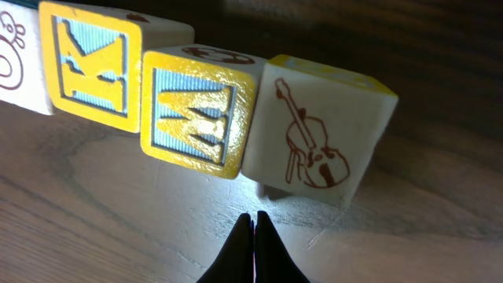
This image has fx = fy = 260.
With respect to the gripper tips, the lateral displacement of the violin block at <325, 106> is 2 cm right.
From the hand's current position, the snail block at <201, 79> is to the left.
